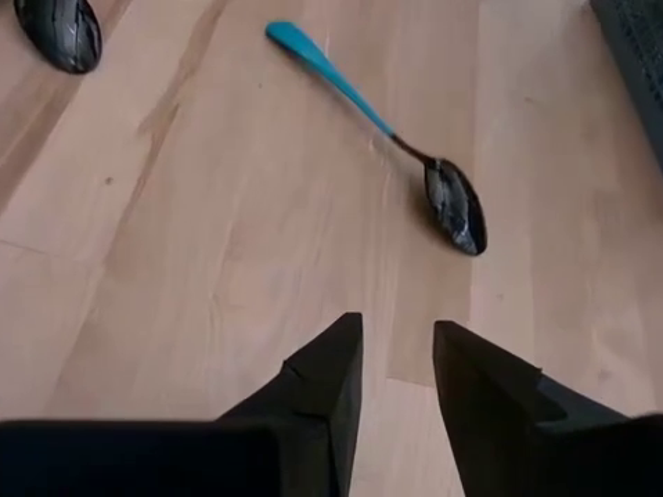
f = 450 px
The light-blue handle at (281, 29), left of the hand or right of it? Left, judging by the image.
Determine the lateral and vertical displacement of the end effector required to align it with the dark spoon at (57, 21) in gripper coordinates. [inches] Go 6.4 inches left and 3.4 inches up.
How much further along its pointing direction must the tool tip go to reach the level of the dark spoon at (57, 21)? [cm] I'd say 15.2 centimetres.
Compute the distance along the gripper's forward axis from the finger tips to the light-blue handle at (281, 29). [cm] Close to 21.9 centimetres.
